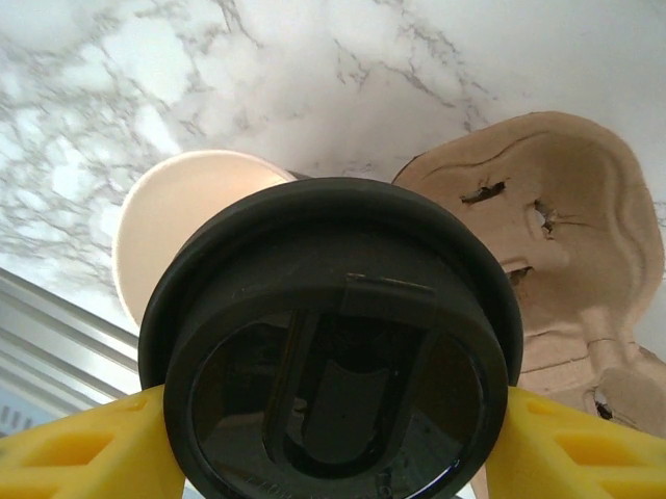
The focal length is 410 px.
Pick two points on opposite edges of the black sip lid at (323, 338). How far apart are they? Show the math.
Actual span: about 8.4 cm
Edges: (139, 338), (521, 338)
Span in the image = 521 - 139 = 382 px
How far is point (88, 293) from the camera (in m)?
0.286
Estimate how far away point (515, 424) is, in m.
0.076
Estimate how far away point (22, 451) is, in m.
0.065
